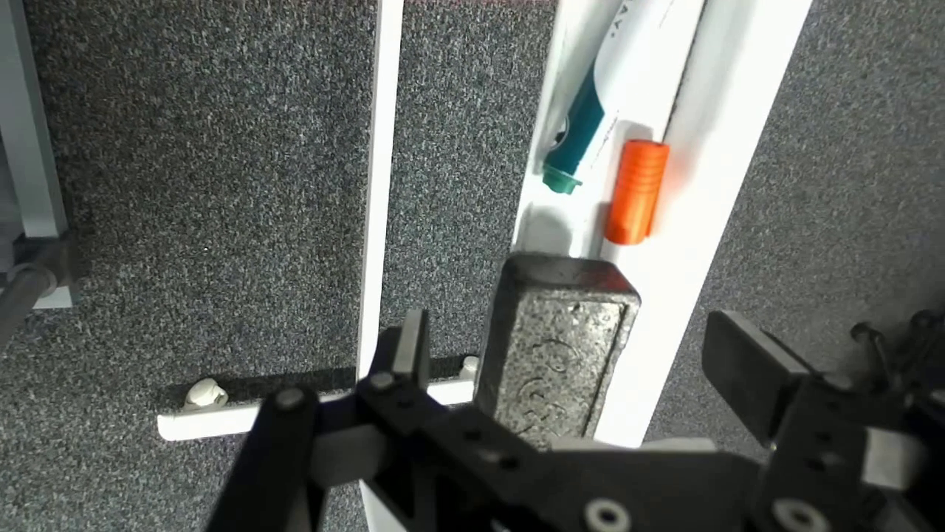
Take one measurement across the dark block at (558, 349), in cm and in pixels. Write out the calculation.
Actual size: about 5.3 cm
Opposite edges: (488, 324), (612, 369)
Size in pixels = sqrt((612 - 488)^2 + (369 - 324)^2) = 132 px
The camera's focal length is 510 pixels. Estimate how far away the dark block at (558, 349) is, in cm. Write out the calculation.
Distance = focal length * actual size / size in pixels = 510 * 5.3 / 132 = 20.5 cm
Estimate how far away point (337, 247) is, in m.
1.029
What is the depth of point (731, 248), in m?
1.440
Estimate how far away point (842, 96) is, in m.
1.325
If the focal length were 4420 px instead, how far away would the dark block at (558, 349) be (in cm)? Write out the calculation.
Distance = focal length * actual size / size in pixels = 4420 * 5.3 / 132 = 177.5 cm
